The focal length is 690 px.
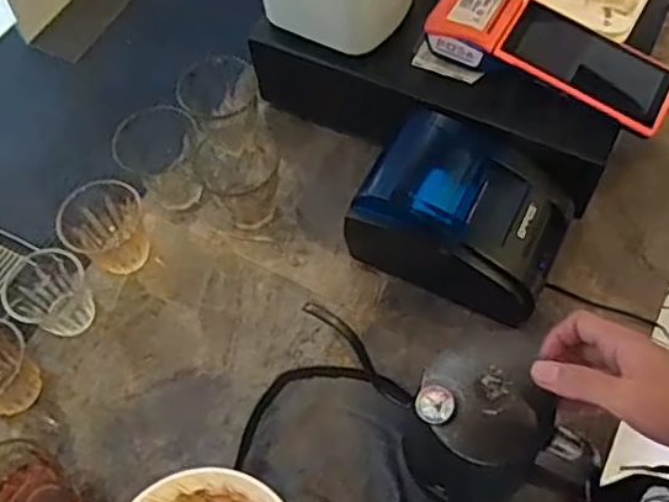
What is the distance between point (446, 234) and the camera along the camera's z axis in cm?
57.0

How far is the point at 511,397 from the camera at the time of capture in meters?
0.451

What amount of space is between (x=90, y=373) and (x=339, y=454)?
23.4cm

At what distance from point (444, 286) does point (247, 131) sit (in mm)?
250

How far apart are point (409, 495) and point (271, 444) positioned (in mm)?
120

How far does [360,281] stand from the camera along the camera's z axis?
65.6cm

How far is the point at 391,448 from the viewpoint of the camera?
0.571 m

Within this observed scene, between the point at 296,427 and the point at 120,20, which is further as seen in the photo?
the point at 120,20

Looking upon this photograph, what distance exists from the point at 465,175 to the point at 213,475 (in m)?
0.348

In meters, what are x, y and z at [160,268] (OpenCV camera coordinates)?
(-0.168, 0.017, 0.676)

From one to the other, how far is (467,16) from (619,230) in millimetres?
251

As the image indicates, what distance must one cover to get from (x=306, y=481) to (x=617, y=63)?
45.8cm

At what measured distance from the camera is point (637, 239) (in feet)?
2.173

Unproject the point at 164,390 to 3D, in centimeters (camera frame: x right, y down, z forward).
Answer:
(-14.8, 12.1, 60.8)

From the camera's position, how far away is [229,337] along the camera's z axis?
0.637m

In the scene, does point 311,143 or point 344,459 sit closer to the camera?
point 344,459

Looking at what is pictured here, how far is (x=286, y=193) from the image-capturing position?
0.714 meters

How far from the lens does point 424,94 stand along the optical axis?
0.636 meters

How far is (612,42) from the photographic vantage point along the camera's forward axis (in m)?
0.620

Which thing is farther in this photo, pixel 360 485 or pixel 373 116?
pixel 373 116

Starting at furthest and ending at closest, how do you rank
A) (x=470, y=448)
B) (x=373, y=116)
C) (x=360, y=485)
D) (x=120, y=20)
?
1. (x=120, y=20)
2. (x=373, y=116)
3. (x=360, y=485)
4. (x=470, y=448)

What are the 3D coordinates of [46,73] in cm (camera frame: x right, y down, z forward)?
(-33.5, -20.7, 81.2)

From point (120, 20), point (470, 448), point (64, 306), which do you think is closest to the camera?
point (470, 448)
